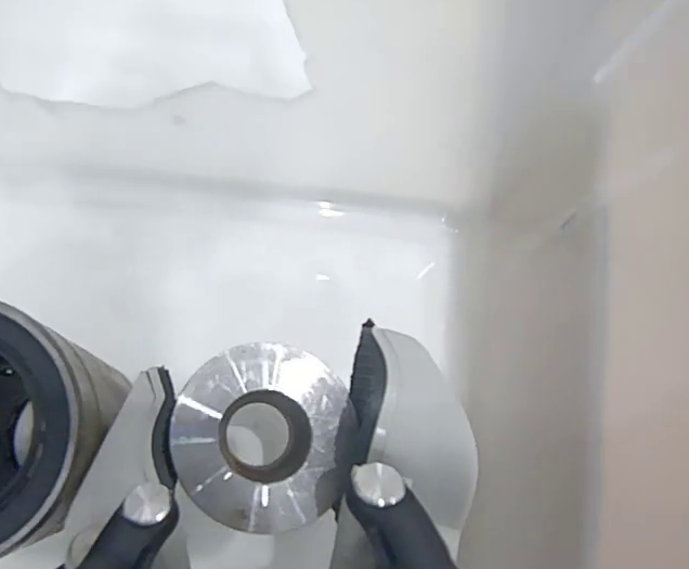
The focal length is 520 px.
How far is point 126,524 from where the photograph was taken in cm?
7.6

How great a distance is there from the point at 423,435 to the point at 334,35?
0.088 m

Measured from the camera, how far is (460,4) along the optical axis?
11.4cm

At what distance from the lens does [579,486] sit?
109mm

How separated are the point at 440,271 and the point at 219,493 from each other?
111mm

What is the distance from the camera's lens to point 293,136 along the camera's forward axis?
0.155 meters

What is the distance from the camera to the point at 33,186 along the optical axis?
0.170m

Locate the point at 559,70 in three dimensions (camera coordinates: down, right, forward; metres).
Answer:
(-0.047, 0.047, 0.127)

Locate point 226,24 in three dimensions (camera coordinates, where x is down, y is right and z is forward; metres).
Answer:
(-0.056, -0.026, 0.119)

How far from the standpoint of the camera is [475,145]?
0.156 m

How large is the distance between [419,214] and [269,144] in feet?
0.190

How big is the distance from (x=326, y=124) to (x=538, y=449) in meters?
0.101

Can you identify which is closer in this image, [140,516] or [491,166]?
[140,516]

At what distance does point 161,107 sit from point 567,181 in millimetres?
107

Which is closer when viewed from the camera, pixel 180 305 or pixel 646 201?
pixel 646 201

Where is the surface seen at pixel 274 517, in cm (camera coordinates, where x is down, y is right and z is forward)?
(4.9, -1.5, 10.2)

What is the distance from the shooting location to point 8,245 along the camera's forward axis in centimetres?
16.3

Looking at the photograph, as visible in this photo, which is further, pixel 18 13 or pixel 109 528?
pixel 18 13

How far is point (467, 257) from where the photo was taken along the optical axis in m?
0.183

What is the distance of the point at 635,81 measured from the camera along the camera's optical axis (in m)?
0.115

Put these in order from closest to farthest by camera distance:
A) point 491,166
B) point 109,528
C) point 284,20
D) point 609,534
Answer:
point 109,528
point 609,534
point 284,20
point 491,166

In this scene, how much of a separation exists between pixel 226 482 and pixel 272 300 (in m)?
0.079

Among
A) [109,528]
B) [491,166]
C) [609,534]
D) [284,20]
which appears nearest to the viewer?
[109,528]
